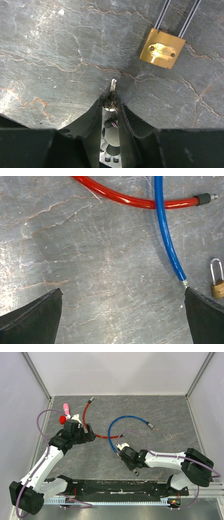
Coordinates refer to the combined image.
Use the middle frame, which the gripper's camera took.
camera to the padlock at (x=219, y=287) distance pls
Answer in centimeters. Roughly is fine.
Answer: ~38 cm
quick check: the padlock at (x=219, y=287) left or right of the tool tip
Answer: right
